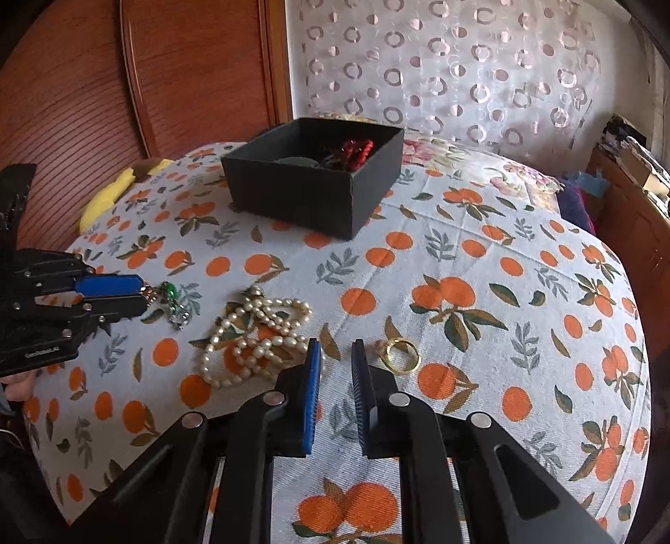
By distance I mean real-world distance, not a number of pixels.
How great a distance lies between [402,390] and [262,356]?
0.077 meters

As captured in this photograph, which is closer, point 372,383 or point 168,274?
point 372,383

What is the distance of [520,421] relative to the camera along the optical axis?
101 millimetres

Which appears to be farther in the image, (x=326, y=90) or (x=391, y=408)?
(x=326, y=90)

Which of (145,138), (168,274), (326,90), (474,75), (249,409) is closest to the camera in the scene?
(249,409)

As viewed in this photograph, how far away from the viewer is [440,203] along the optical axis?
0.236 metres

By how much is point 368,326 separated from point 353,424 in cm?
5.7

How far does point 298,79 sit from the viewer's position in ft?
6.007

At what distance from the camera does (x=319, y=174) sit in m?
0.168

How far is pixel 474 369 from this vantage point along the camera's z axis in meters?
0.127

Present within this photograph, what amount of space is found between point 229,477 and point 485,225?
0.252m

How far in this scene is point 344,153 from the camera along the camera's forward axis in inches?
7.93

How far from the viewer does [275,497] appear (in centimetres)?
8.6

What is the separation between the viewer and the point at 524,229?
0.689 ft

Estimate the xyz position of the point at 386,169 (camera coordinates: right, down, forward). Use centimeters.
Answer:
(4.5, -9.0, 21.8)

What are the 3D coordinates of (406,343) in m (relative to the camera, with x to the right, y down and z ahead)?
(0.040, 0.040, 0.141)

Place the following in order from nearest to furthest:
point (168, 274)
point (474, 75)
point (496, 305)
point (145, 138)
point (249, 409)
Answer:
point (249, 409)
point (496, 305)
point (168, 274)
point (145, 138)
point (474, 75)

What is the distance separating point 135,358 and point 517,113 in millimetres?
2182

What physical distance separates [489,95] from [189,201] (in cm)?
200.4

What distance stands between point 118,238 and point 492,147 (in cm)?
215.6

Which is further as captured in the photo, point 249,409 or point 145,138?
point 145,138

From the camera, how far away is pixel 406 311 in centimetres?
15.6

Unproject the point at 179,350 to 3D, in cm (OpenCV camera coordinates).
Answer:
(-9.8, 4.8, 14.1)
